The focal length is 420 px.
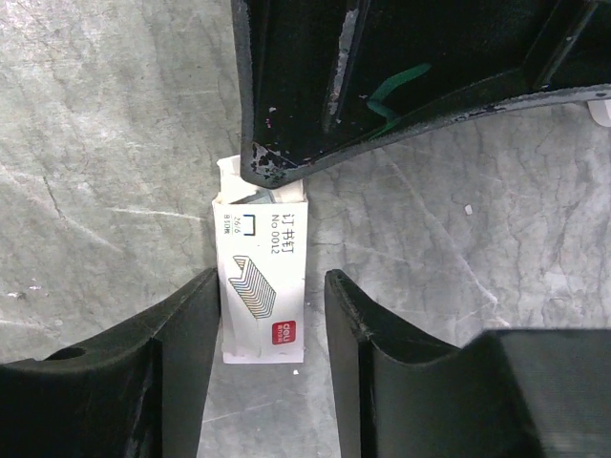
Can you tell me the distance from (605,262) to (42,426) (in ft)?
0.714

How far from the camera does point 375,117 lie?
0.103 meters

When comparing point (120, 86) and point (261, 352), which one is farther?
point (261, 352)

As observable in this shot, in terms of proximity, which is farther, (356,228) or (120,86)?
(356,228)

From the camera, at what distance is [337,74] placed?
3.76 inches

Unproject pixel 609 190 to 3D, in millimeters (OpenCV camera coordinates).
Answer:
(127, -16, 177)

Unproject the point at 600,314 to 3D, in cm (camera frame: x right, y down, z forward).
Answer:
(13.8, 4.0, 19.8)

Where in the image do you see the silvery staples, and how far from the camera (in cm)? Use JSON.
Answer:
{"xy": [257, 197], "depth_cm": 13.1}

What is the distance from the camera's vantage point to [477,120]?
0.155m

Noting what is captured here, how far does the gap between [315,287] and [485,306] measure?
7.8cm

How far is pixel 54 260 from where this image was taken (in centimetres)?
13.8

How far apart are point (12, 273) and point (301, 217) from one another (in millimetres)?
101

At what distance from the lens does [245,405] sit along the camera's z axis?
0.173m

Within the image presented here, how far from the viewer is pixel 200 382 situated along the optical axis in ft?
0.373

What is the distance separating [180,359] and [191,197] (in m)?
0.064

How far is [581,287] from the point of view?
0.191m

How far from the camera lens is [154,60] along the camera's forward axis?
0.126m

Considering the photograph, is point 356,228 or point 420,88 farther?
point 356,228

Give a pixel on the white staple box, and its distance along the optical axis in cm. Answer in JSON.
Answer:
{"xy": [263, 281], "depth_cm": 13.8}
